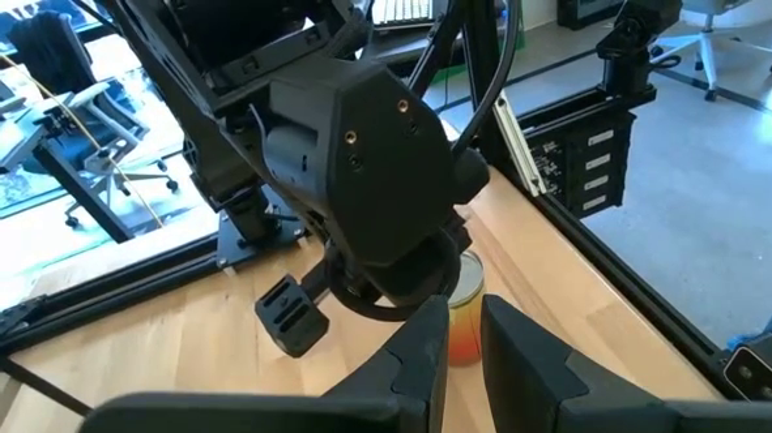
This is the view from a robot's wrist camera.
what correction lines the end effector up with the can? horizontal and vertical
right by 27 millimeters, then down by 172 millimeters
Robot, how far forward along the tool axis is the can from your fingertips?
230 millimeters
